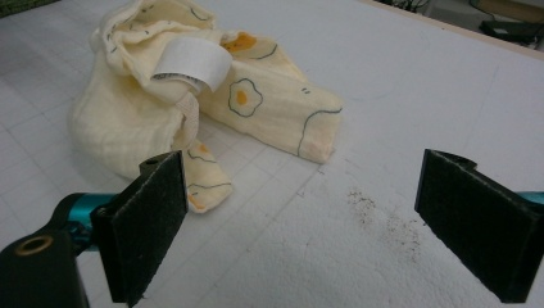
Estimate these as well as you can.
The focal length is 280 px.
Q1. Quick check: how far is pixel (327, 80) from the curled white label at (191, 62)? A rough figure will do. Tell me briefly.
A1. 6 inches

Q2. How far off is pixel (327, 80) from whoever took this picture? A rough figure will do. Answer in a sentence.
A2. It's roughly 10 inches from the lens.

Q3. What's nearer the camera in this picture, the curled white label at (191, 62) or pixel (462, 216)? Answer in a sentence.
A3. Pixel (462, 216) is closer.

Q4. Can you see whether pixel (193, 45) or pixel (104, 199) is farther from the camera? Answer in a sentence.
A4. It's pixel (193, 45).

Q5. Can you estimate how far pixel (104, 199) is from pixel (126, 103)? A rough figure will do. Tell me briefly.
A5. Estimated: 5 inches.

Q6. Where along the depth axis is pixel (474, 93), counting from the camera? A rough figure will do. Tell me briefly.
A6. 10 inches from the camera.

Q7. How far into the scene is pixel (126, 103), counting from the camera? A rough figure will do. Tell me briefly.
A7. Somewhere near 7 inches.

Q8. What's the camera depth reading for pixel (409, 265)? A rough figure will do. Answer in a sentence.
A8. The camera is 6 inches from pixel (409, 265).

